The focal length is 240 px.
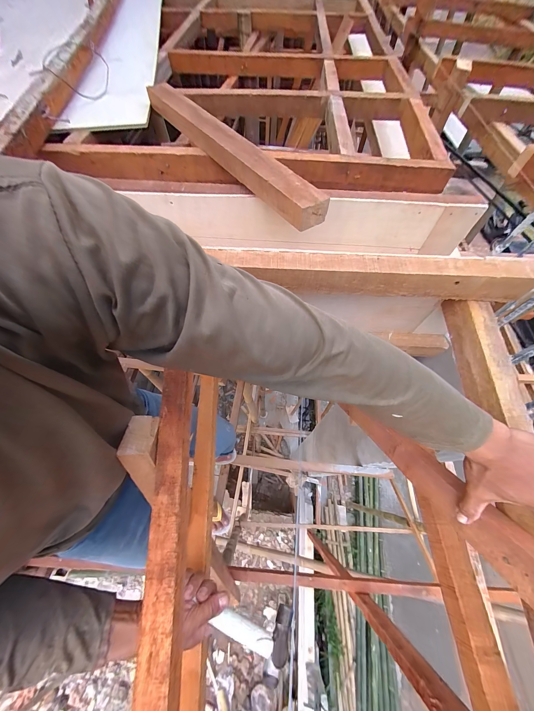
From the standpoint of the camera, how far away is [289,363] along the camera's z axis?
0.22 meters

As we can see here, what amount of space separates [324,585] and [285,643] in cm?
98.3

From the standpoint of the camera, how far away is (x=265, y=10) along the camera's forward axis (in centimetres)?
156.4

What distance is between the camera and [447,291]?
15.96 inches

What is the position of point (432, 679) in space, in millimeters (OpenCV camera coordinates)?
(404, 794, 595)

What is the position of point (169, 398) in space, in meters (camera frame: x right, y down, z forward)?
(-0.143, 0.064, 0.359)

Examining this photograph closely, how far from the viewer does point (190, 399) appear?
376 millimetres

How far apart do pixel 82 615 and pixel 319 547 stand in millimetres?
2362

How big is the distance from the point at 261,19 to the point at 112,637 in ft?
9.25

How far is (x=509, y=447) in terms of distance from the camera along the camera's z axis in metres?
0.28

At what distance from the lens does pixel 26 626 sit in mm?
292

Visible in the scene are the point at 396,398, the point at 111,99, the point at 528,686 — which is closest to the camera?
the point at 396,398

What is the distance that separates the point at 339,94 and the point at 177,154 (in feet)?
2.06

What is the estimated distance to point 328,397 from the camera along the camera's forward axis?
0.893ft

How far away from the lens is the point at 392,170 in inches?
22.79

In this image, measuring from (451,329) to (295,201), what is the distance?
1.188ft

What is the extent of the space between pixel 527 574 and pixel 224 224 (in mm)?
724

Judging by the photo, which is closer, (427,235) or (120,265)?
(120,265)

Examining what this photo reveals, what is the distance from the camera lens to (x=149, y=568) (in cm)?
27.2

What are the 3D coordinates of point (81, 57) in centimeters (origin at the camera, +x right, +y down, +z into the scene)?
(-55.5, -89.4, 73.0)

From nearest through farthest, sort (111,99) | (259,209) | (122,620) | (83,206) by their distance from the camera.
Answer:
1. (83,206)
2. (122,620)
3. (259,209)
4. (111,99)

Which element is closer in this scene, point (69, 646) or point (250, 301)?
point (250, 301)

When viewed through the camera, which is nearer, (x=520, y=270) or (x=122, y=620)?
(x=122, y=620)
